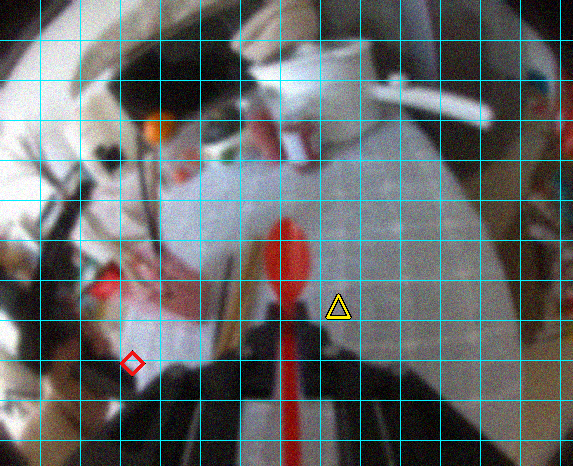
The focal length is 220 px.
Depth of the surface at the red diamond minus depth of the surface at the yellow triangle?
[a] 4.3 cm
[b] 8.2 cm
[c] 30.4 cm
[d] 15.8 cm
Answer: [a]
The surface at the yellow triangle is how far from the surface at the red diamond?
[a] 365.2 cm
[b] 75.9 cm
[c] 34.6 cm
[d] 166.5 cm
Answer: [c]
